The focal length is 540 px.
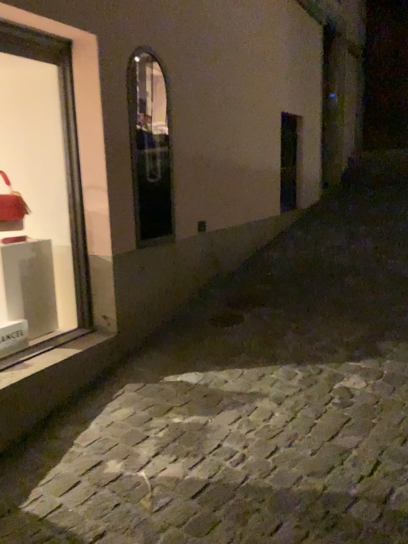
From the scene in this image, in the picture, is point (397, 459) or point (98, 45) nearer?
point (397, 459)

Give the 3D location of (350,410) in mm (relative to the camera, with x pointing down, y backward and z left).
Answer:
(572, -2227, -606)

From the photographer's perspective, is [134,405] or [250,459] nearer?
[250,459]

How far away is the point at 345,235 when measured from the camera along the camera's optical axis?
4865 mm

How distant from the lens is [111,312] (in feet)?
9.52

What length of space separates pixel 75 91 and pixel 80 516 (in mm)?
1914

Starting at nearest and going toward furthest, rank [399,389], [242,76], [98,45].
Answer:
[399,389] → [98,45] → [242,76]

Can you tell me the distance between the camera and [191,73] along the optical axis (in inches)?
140

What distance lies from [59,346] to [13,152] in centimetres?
112

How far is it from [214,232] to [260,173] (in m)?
1.05

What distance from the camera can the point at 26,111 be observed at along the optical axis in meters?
2.91

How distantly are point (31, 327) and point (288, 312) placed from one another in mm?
1480

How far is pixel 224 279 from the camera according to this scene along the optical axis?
4.00 meters

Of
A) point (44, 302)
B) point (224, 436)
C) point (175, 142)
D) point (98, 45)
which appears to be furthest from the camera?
point (175, 142)

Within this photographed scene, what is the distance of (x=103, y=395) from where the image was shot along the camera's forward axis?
2.54 meters

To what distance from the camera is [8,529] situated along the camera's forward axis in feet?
5.75

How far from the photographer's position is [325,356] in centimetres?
271

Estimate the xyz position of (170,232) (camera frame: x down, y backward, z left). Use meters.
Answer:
(-0.25, -3.43, 0.21)

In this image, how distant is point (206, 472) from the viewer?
1.93m

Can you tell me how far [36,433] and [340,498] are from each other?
1254 mm

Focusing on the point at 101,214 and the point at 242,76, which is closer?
the point at 101,214

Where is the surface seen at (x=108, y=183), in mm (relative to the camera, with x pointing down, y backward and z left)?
(-450, -2790, 487)

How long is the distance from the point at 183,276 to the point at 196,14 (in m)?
1.70
